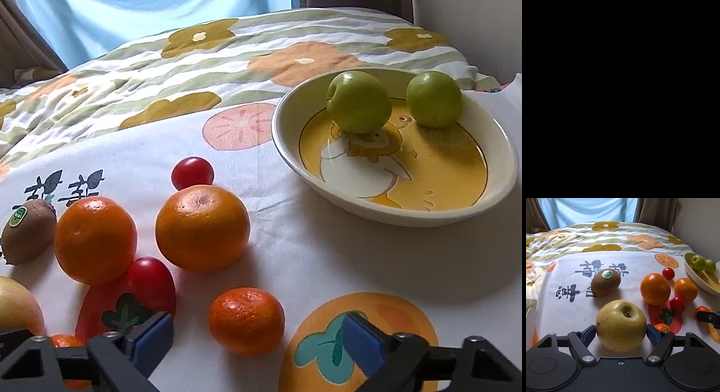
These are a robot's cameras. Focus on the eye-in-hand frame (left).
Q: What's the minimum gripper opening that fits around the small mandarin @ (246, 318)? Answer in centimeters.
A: approximately 4.0 cm
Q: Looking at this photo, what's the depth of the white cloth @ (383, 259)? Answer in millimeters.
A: approximately 199 mm
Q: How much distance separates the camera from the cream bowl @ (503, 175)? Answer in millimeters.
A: approximately 190 mm
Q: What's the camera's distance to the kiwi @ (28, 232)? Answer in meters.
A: approximately 0.233 m
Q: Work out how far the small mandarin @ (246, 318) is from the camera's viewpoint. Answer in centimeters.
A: approximately 16.2 cm
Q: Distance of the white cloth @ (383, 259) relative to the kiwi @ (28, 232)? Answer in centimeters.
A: approximately 27.8 cm
